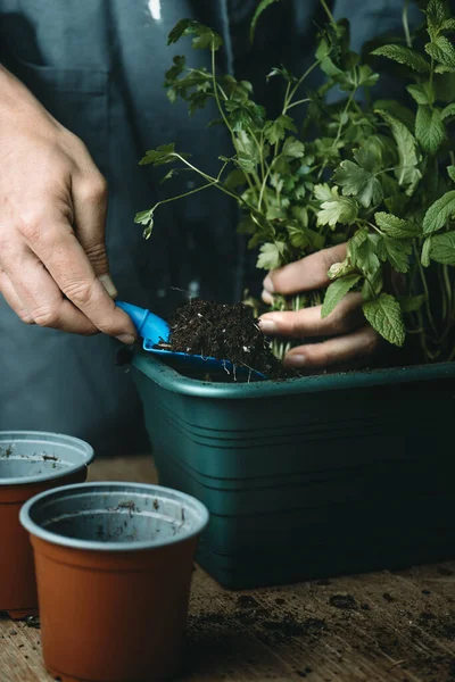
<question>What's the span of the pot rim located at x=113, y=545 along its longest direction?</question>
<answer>I make the pot rim located at x=113, y=545 about 4.5 inches.</answer>
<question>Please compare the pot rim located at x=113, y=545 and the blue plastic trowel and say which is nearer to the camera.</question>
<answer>the pot rim</answer>
